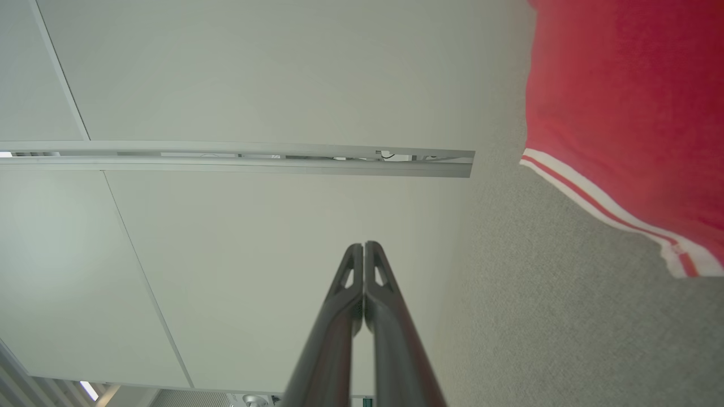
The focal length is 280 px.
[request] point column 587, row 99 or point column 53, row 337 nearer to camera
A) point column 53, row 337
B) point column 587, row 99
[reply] B
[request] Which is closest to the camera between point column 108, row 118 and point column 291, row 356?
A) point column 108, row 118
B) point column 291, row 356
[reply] A
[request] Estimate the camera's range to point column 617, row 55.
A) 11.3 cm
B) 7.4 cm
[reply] A
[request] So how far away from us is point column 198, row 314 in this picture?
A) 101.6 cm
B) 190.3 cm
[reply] A
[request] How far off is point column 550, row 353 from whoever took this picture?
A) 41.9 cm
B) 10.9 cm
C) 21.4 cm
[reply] C
